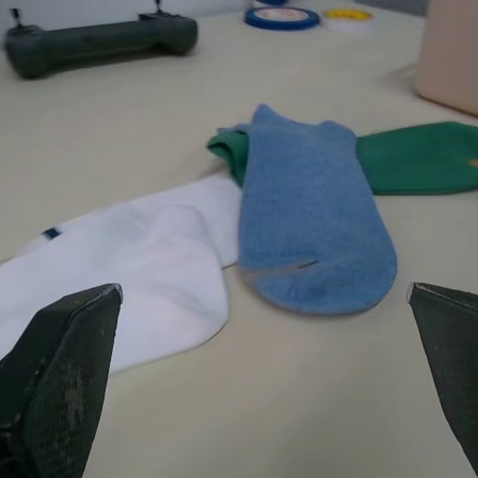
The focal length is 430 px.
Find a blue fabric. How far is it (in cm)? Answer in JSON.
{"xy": [317, 250], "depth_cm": 22.2}
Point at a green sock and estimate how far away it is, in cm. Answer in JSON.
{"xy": [435, 159], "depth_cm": 29.8}
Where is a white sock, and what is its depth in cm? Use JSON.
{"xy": [214, 194], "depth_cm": 27.0}
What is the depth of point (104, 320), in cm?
8.9
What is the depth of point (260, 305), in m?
0.203
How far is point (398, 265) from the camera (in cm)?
22.3
